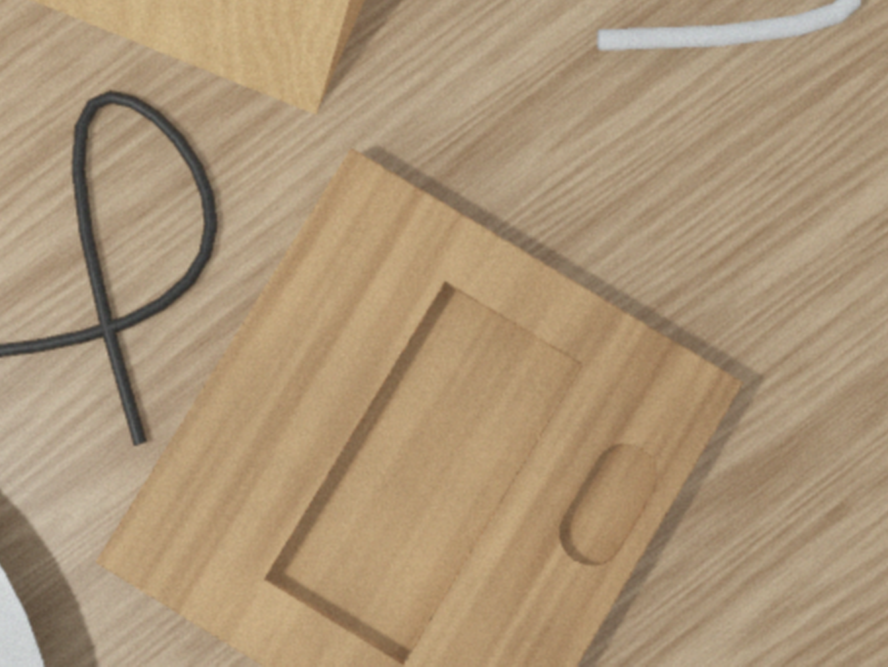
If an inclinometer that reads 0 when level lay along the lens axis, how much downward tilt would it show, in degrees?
86 degrees.
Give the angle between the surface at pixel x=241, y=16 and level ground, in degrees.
38 degrees.
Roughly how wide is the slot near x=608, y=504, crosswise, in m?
0.017 metres.
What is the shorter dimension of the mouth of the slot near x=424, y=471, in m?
0.041 metres.
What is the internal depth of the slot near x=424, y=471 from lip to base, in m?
0.008 metres.
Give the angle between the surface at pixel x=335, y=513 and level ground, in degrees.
0 degrees.
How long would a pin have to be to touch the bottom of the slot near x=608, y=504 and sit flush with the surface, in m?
0.005 metres.
